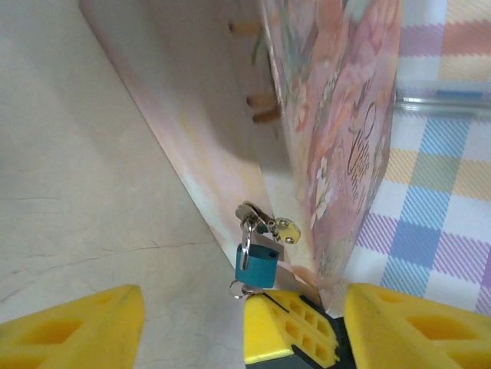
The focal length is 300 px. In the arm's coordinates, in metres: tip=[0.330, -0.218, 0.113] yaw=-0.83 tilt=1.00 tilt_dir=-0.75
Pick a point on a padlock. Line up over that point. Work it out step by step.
Padlock: pixel (259, 272)
Spot straight below the gripper: (74, 221)
Gap right in the image ≈ 0.068 m
Gap up in the image ≈ -0.047 m
Image right, in the arm's axes = (cos(yaw), sin(yaw)) = (cos(-0.83), sin(-0.83)) = (0.675, -0.738)
Image up, in the arm's axes = (-sin(yaw), cos(yaw)) = (0.738, 0.675)
Move = gap right · image right + gap up · image up = 0.068 · (0.675, -0.738) + (-0.047) · (0.738, 0.675) = (0.011, -0.082) m
New position = tip + move = (0.330, -0.218) + (0.011, -0.082) = (0.341, -0.300) m
Length of the move = √(0.011² + (-0.082)²) = 0.083 m
Lined up already (within 0.02 m)? 0.083 ≥ 0.02, so no
